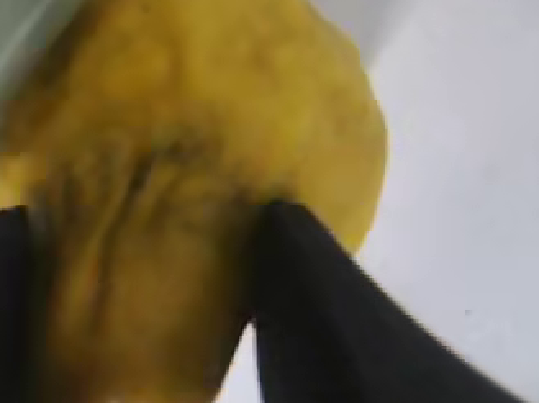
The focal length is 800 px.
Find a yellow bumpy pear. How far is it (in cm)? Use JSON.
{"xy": [195, 100], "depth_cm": 11.2}
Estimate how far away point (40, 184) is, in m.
0.112
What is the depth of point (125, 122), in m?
0.111
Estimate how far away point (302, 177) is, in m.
0.118
